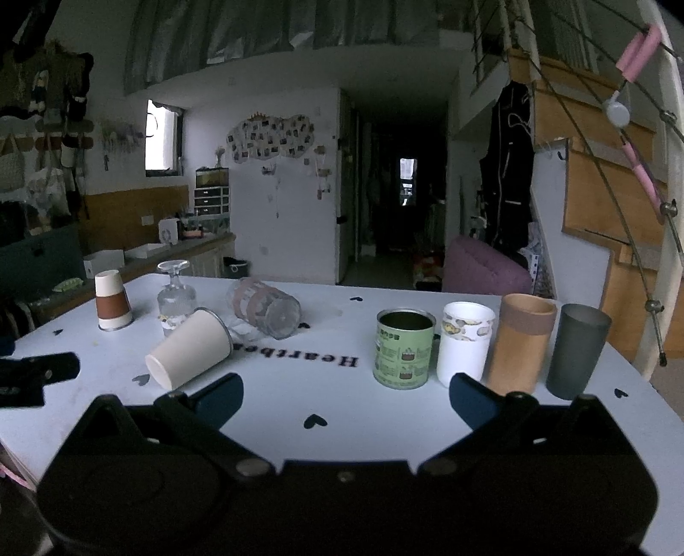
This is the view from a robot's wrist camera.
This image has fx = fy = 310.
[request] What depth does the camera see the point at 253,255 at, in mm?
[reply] Looks like 3123 millimeters.
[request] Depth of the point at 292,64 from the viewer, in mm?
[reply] Roughly 1897 millimeters.
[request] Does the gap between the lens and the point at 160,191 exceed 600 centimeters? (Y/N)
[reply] N.
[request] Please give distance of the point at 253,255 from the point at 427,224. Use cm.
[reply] Close to 218.4 centimeters.
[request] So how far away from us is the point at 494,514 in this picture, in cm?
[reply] Estimated at 3.9 centimeters.
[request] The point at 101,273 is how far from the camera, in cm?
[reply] Somewhere near 48.2 centimeters.
